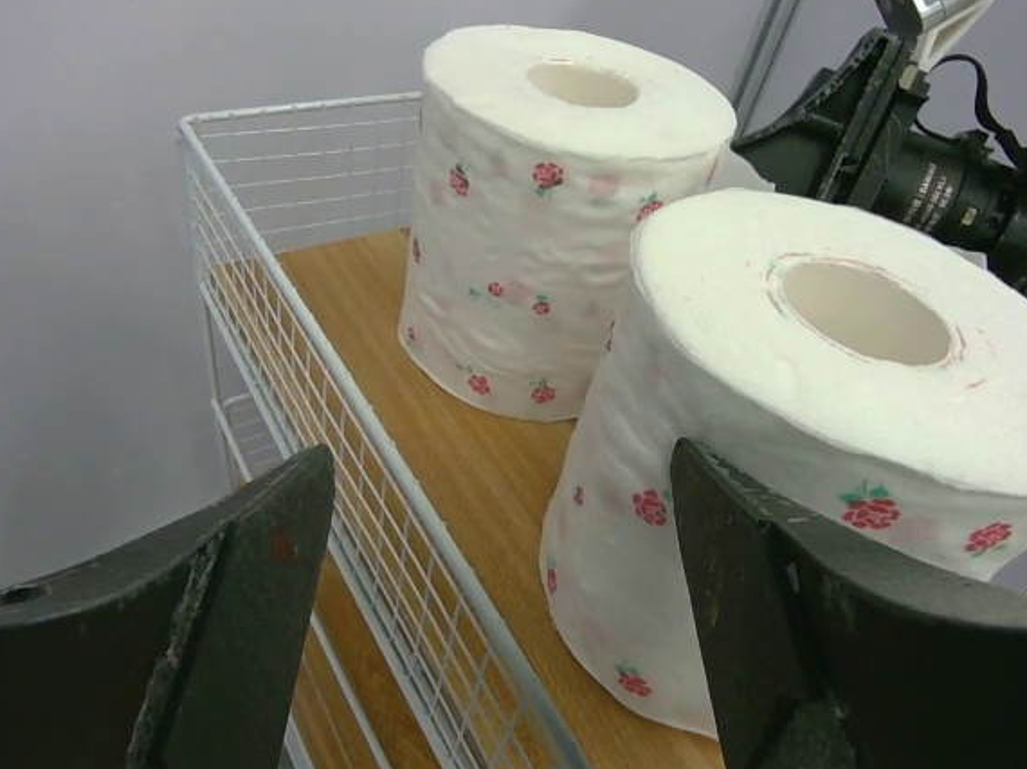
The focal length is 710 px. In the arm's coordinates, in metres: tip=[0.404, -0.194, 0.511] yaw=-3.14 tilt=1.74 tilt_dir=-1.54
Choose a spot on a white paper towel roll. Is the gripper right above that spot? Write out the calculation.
White paper towel roll: pixel (862, 368)
Going straight down, the gripper lands at: (459, 657)
Error right in the image ≈ 0.068 m
Error up in the image ≈ 0.005 m
Image right, in the arm's axes = (cos(yaw), sin(yaw)) = (cos(-3.14), sin(-3.14)) = (-1.000, -0.002)
Image up, in the arm's axes = (-sin(yaw), cos(yaw)) = (0.002, -1.000)
Move = error right × image right + error up × image up = 0.068 × (-1.000, -0.002) + 0.005 × (0.002, -1.000) = (-0.068, -0.005) m
Goal = tip + move = (0.404, -0.194) + (-0.068, -0.005) = (0.336, -0.199) m
Length of the move = √((-0.068)² + (-0.005)²) = 0.068 m
Lined up (within 0.02 m)? 0.068 ≥ 0.02, so no
